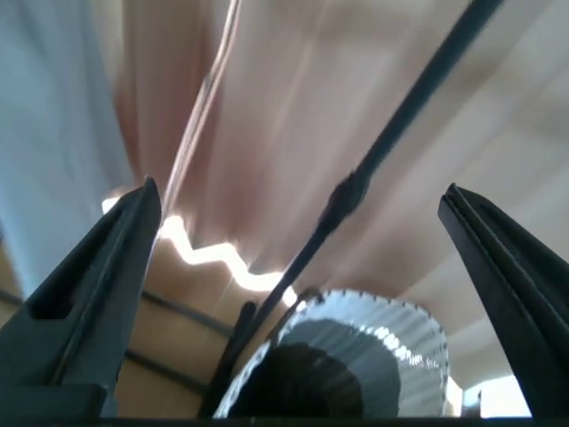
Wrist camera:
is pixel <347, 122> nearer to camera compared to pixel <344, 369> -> yes
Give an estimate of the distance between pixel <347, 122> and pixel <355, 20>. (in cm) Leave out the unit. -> 19.2
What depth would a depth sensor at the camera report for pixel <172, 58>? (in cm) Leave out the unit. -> 72.9
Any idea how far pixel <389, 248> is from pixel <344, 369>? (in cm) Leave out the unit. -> 34.4
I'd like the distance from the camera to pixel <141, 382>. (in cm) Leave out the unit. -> 97.6
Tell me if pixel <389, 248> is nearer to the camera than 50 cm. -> no
